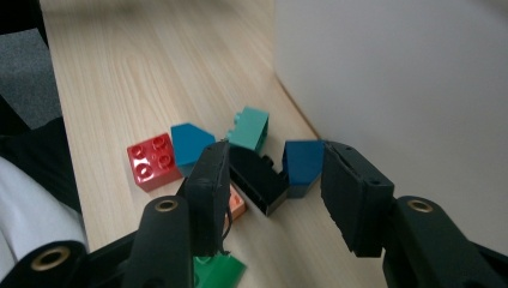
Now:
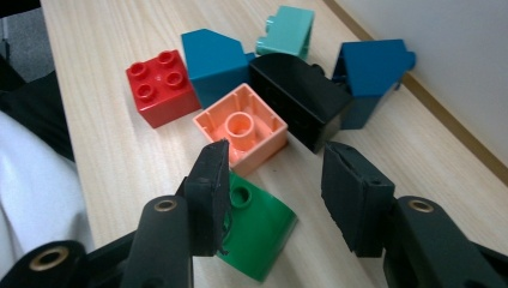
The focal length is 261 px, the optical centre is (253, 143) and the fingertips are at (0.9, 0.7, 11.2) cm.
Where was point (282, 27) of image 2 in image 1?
[244, 124]
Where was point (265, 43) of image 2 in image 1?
[232, 137]
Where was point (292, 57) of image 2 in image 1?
[250, 151]
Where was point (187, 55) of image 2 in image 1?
[174, 143]
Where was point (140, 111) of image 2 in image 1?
[137, 181]
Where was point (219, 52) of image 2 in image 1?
[198, 143]
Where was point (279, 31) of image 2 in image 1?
[242, 128]
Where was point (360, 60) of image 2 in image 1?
[297, 155]
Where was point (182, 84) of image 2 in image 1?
[170, 164]
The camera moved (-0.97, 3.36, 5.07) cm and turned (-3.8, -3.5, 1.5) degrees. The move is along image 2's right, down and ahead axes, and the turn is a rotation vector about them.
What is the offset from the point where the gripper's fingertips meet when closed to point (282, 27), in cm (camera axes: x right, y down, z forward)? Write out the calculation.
Same point in image 1: (244, 124)
Lens distortion: small
Corrected for the turn = (244, 124) rotated by (3.8, 3.5, -1.5) degrees = (259, 107)
Parallax in y = 107 − 27 = 80 px
Pixels from centre = 107 − 143 = -36 px
Depth = (focal length × move down − pixels from centre × move ahead) / parallax = (261 × 3.36 − (-36) × 5.07) / 80 = (876.96 − (-182.52)) / 80 = 1059.48 / 80 = 13.2 cm
Right of the camera = (x − centre x) × depth / focal length = (282 − 253) × 13.2 / 261 = 1.5 cm
Down from the camera = (y − centre y) × depth / focal length = (27 − 143) × 13.2 / 261 = -5.9 cm
From the fingertips = (right, down, depth) − fingertips = (1.5, -5.9, 13.2) − (0.9, 0.7, 11.2) = (0.6, -6.6, 2.0) cm
If I closed now, would that point be between the fingertips? no
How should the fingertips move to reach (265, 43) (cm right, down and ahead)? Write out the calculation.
Same point in image 1: (232, 137)
Lens distortion: small
Corrected for the turn = (232, 137) rotated by (3.8, 3.5, -1.5) degrees = (248, 120)
Parallax in y = 120 − 43 = 77 px
Pixels from centre = 120 − 143 = -23 px
Depth = (focal length × move down − pixels from centre × move ahead) / parallax = (261 × 3.36 − (-23) × 5.07) / 77 = (876.96 − (-116.61)) / 77 = 993.57 / 77 = 12.9 cm
Right of the camera = (x − centre x) × depth / focal length = (265 − 253) × 12.9 / 261 = 0.6 cm
Down from the camera = (y − centre y) × depth / focal length = (43 − 143) × 12.9 / 261 = -4.9 cm
From the fingertips = (right, down, depth) − fingertips = (0.6, -4.9, 12.9) − (0.9, 0.7, 11.2) = (-0.3, -5.6, 1.7) cm
If I closed now, would that point be between the fingertips? no
